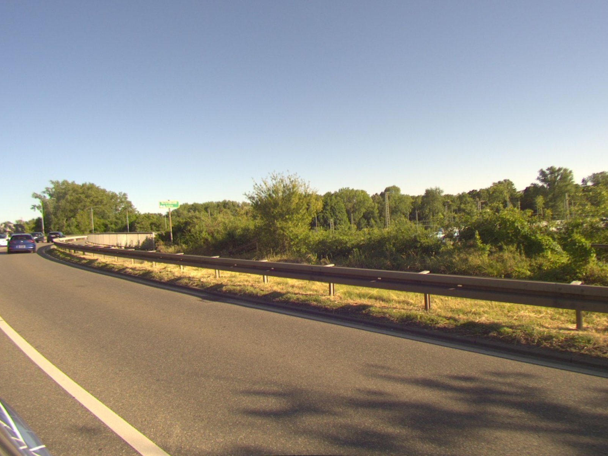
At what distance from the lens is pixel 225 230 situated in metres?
17.6

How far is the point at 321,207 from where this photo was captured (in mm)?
13596

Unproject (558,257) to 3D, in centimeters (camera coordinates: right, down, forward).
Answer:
(566, 63, 839)

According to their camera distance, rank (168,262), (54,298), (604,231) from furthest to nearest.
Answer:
(168,262) > (604,231) > (54,298)

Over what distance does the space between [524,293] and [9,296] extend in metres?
10.9

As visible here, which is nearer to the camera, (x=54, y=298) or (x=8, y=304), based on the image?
(x=8, y=304)

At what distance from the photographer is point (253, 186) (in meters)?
14.7

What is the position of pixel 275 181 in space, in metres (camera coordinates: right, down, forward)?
(-1.05, -1.64, 13.85)

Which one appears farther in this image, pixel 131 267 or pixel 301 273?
pixel 131 267

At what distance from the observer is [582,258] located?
7.66 m

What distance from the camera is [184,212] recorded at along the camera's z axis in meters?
19.7

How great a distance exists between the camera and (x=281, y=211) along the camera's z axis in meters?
13.8

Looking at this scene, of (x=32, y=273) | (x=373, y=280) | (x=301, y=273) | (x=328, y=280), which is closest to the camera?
(x=373, y=280)

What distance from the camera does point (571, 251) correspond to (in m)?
8.90

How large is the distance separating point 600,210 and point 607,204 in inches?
12.6

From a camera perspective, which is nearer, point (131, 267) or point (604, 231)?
point (604, 231)

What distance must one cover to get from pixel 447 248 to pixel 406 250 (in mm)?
1177

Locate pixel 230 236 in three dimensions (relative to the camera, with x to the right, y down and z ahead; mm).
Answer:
(-2995, 332, 15524)

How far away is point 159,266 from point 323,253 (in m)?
5.71

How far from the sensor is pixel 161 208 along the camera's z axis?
1884 centimetres

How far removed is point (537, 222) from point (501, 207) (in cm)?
114

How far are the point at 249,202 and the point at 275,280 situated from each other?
6.17 m

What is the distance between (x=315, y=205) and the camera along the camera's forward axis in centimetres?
1395
